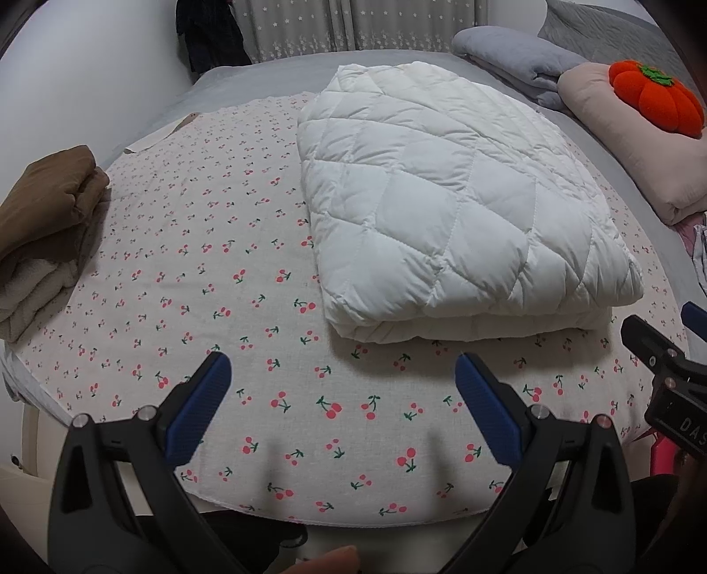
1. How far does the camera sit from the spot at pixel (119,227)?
13.0in
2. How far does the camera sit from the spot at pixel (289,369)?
7.8in
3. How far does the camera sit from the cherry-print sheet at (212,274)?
10.1in
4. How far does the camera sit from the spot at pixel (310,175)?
8.9in
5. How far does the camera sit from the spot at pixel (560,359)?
6.9in
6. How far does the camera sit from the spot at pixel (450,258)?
5.4in
